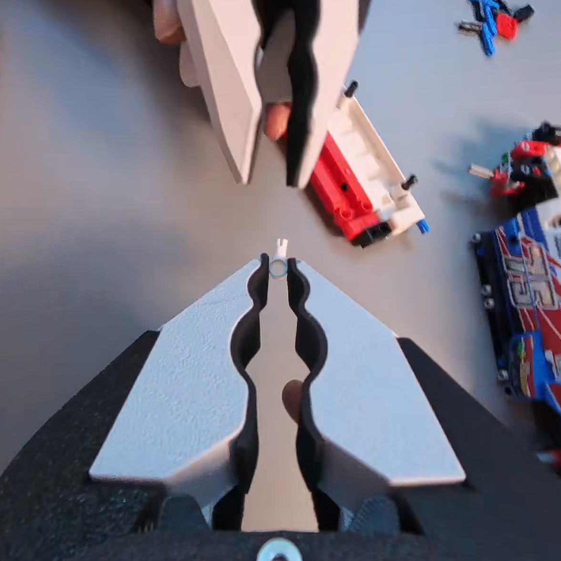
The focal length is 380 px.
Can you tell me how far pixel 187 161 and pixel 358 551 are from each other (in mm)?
197

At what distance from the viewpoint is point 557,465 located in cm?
19.3

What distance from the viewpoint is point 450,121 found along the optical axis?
0.26 metres

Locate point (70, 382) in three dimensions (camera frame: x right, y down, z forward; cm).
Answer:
(-9.1, 4.5, 16.4)

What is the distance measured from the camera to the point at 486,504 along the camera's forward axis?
0.191 ft

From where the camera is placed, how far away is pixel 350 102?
0.755 feet

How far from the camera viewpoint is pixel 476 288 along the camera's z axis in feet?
0.73

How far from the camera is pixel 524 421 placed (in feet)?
0.67

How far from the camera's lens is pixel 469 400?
77mm

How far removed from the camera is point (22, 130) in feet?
0.64

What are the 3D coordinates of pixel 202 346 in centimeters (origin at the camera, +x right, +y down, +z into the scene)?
(-1.9, 1.6, 9.1)

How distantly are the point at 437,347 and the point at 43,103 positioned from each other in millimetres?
243

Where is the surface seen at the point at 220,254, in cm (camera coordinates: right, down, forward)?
(-3.1, -1.3, 19.7)

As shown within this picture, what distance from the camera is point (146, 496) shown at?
5.9 cm
